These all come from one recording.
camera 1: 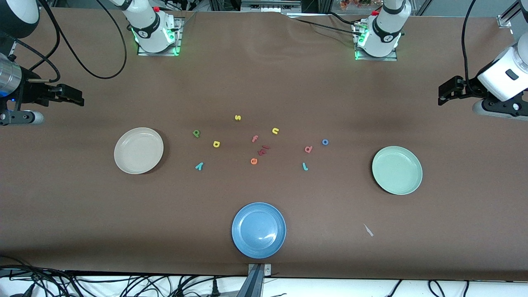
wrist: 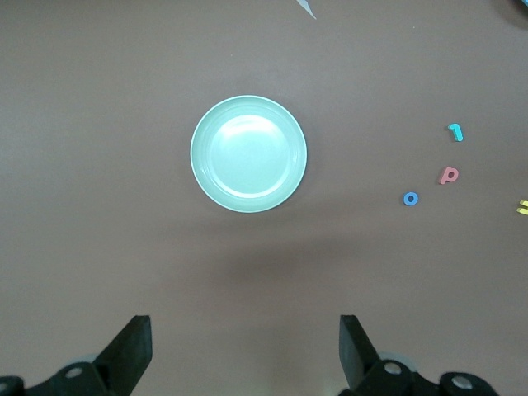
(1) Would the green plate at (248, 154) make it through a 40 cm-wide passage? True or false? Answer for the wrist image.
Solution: true
